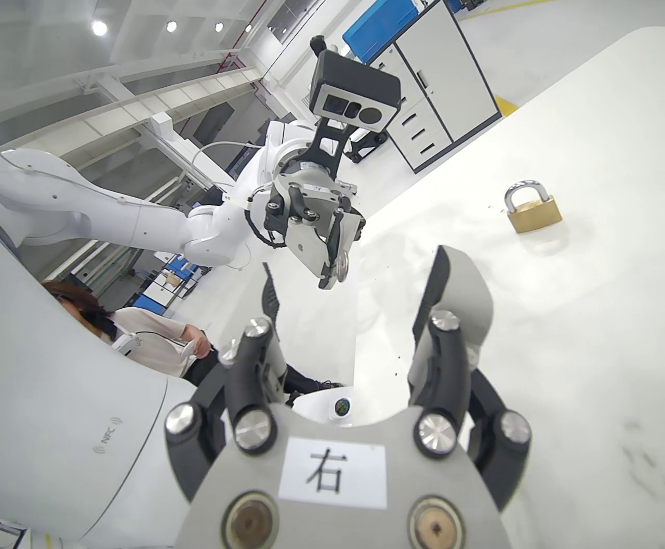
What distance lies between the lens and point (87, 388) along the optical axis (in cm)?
26.2

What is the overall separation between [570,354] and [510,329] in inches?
1.93

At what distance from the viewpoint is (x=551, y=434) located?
0.524 feet

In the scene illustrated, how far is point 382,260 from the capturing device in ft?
1.468

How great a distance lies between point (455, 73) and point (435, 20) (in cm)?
32.2

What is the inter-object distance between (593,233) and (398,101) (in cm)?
22.0

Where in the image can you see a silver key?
[343, 265]

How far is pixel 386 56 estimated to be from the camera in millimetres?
1509

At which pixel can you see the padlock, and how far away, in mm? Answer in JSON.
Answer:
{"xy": [534, 211], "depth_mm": 257}

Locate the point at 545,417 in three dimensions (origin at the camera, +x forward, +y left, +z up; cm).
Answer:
(16.8, -15.5, -11.3)

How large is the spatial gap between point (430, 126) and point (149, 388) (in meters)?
2.059

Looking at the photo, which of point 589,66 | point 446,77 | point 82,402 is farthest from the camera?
point 446,77

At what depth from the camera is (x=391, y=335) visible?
1.071 feet

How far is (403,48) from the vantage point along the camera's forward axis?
147.2 centimetres

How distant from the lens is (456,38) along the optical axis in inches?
55.70

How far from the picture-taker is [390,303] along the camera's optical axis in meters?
0.363

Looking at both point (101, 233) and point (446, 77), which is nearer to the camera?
point (101, 233)

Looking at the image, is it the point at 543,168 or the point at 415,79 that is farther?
the point at 415,79

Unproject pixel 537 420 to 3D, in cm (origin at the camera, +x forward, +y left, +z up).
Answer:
(17.0, -15.1, -11.6)
